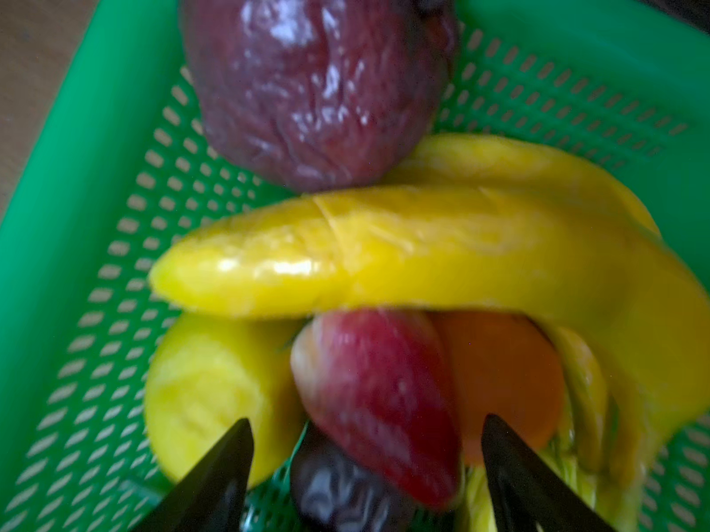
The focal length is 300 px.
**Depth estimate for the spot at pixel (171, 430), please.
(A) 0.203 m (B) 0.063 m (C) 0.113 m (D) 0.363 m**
(C)

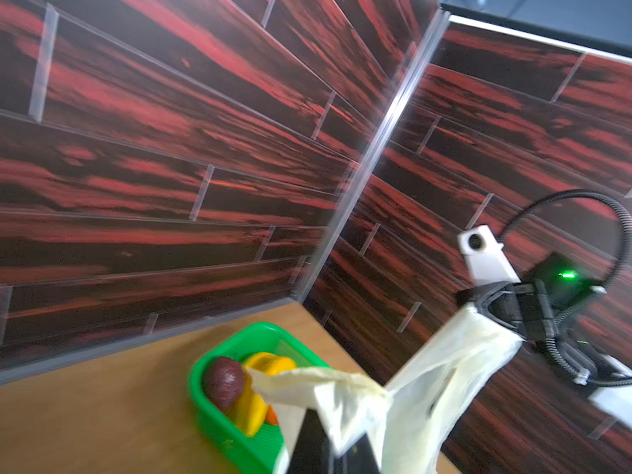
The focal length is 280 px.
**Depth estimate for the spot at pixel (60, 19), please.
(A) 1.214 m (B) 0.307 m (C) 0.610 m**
(B)

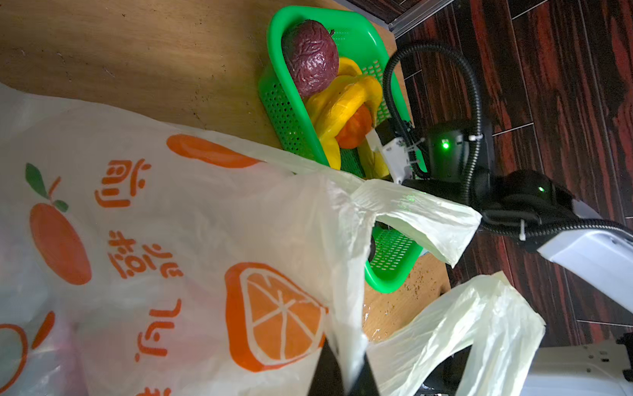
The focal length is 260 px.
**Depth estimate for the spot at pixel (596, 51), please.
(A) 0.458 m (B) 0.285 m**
(A)

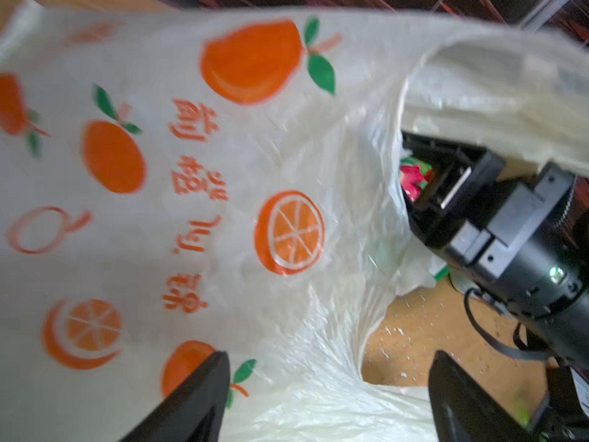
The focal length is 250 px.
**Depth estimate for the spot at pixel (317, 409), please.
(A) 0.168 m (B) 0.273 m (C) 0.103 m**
(A)

